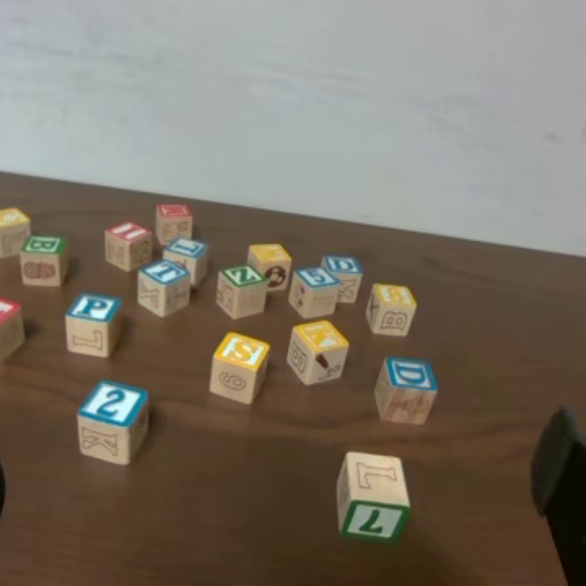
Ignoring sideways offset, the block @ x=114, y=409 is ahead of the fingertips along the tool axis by 15.9 cm.
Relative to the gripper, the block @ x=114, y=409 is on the left.
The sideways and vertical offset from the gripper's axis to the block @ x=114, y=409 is 8.1 cm to the left and 10.4 cm down.
